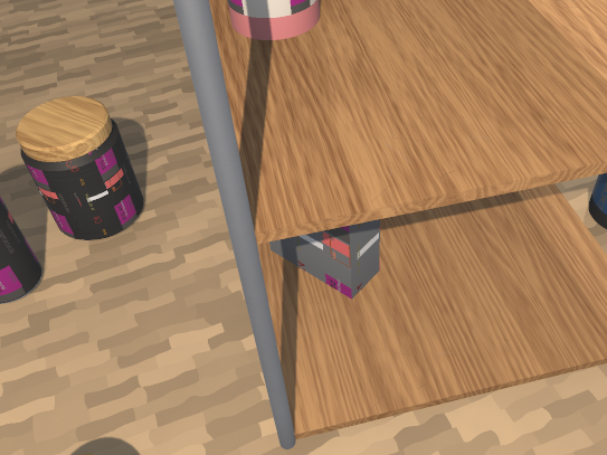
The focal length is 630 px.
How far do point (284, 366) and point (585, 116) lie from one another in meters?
0.27

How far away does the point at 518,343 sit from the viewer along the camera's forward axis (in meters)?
0.46

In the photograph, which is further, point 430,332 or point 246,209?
point 430,332

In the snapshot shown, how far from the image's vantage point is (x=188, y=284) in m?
0.54

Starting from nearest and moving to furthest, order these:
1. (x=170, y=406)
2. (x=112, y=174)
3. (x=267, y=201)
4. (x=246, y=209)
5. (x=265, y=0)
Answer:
(x=246, y=209) < (x=267, y=201) < (x=265, y=0) < (x=170, y=406) < (x=112, y=174)

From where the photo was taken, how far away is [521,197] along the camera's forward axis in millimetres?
567

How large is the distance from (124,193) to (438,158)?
34.2 centimetres

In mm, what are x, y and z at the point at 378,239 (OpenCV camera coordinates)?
(59, 10, 490)

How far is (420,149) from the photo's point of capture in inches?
12.38

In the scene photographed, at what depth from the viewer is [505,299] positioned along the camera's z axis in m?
0.49

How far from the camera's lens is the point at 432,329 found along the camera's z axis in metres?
0.47

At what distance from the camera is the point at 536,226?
54.1 cm

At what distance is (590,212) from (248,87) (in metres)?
0.35

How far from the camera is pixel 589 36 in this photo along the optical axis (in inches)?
14.86

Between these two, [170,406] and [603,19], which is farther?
[170,406]

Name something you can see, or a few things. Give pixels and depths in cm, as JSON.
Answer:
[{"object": "jar", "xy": [81, 167], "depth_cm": 51.9}]

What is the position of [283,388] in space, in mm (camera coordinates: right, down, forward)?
(-12, 96, 373)

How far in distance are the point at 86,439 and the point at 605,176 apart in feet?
1.50
